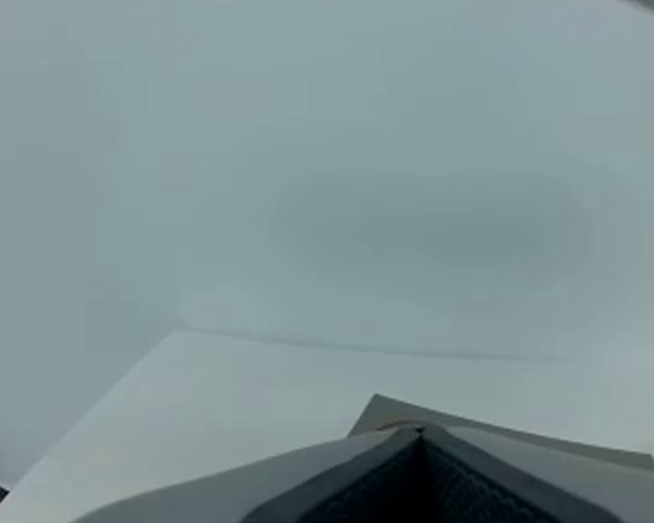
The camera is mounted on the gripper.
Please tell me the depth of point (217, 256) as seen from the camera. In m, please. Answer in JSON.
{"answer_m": 0.490}
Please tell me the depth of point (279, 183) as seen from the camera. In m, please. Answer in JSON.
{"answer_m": 0.447}
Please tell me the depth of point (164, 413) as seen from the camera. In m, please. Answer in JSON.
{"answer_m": 0.350}
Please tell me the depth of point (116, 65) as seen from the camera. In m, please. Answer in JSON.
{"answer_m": 0.441}
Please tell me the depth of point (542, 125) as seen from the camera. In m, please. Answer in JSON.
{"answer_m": 0.371}
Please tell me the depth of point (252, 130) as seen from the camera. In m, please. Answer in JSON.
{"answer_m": 0.435}
